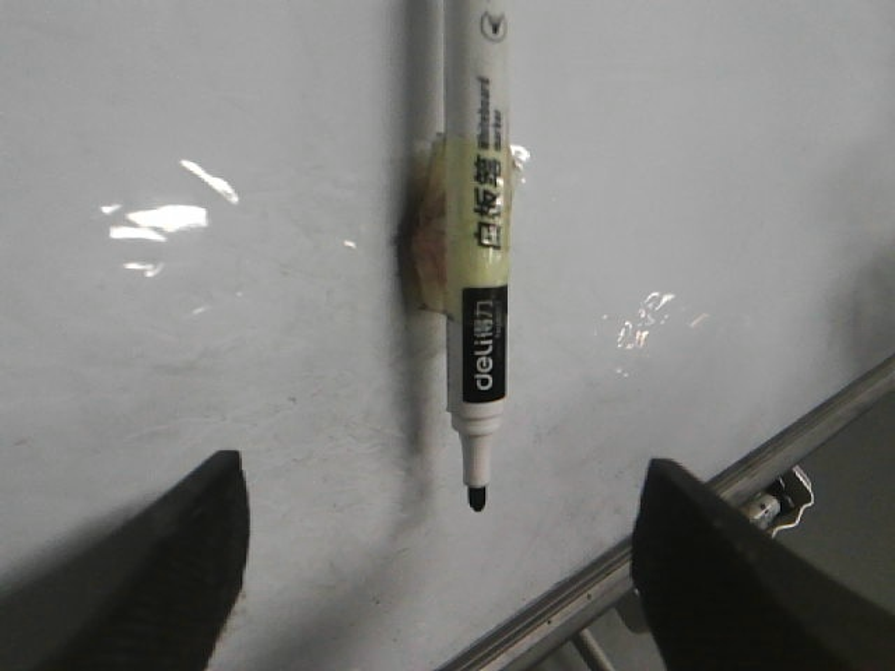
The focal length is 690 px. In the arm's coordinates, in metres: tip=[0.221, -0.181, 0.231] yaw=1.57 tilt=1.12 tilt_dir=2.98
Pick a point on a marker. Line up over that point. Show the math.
Marker: pixel (477, 91)
Where the gripper would land: (333, 641)
Gap right in the image ≈ -0.006 m, after correcting for the viewing angle (in raw pixels, the point is right of the landing spot)
Gap up in the image ≈ 0.077 m
Image right, in the arm's axes = (cos(yaw), sin(yaw)) = (cos(1.57), sin(1.57)) = (0.001, 1.000)
Image up, in the arm's axes = (-sin(yaw), cos(yaw)) = (-1.000, 0.001)
Move = gap right × image right + gap up × image up = -0.006 × (0.001, 1.000) + 0.077 × (-1.000, 0.001) = (-0.077, -0.006) m
New position = tip + move = (0.221, -0.181) + (-0.077, -0.006) = (0.144, -0.187) m
Distance to move = √((-0.077)² + (-0.006)²) = 0.077 m
Lined up before the move (within 0.02 m)? 0.077 ≥ 0.02, so no
